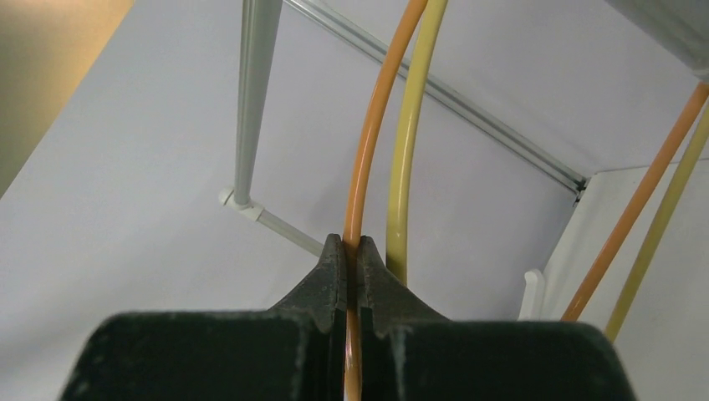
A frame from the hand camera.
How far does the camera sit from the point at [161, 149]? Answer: Around 0.681 m.
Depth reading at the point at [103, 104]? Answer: About 0.670 m from the camera.
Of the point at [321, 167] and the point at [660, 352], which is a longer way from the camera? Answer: That would be the point at [321, 167].
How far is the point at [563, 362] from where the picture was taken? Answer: The point at [563, 362] sits about 0.031 m away.
